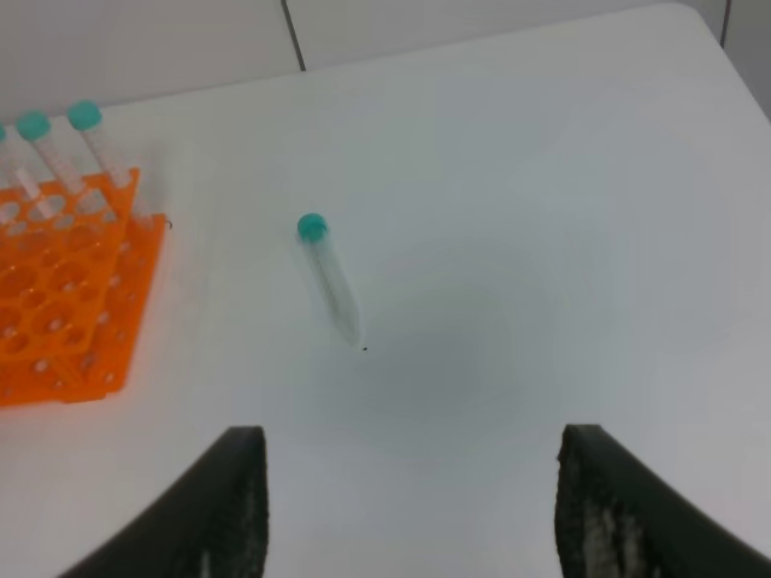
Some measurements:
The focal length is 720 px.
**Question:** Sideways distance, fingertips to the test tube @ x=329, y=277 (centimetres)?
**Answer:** 4.1 to the left

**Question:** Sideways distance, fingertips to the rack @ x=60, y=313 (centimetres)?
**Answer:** 21.0 to the left

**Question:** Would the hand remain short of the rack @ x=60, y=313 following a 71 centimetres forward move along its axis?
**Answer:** Nope.

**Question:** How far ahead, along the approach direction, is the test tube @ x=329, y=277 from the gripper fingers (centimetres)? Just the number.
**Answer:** 37.7

